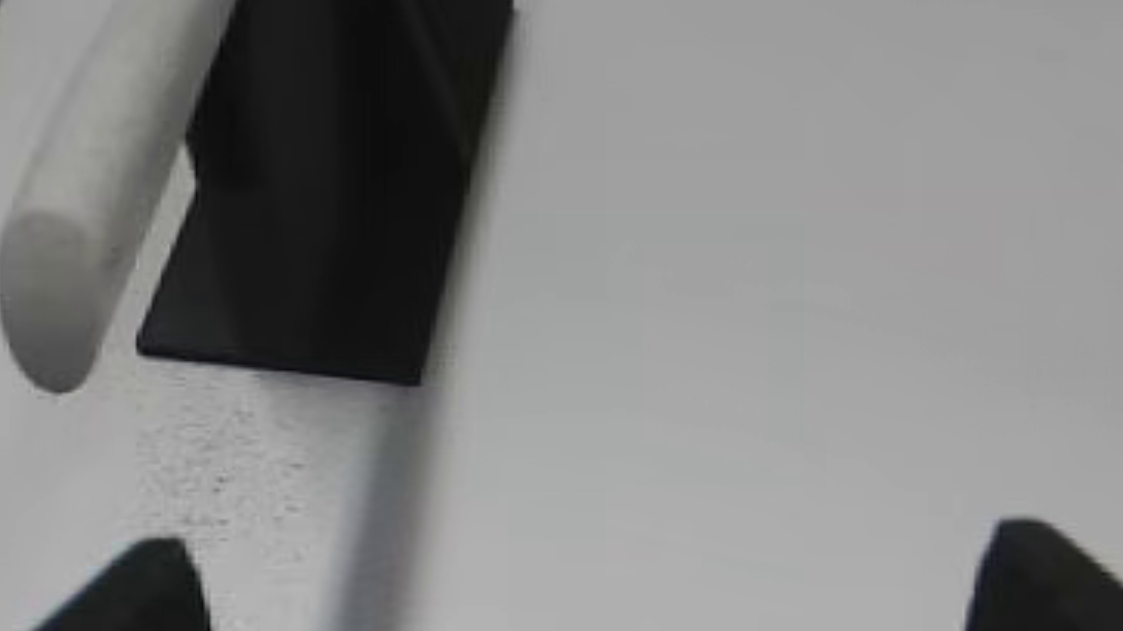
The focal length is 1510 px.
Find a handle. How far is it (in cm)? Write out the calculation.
Pixel: (128, 115)
Edges: (68, 86), (183, 132)
Span in the image = √((183 - 68)² + (132 - 86)²) = 124 px
True span ≈ 2.2 cm
Depth = focal length × true span / span in the image = 1510 × 2.2 / 124 = 26.8 cm
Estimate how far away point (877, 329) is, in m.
0.429
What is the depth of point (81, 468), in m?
0.395
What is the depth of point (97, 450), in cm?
39.8
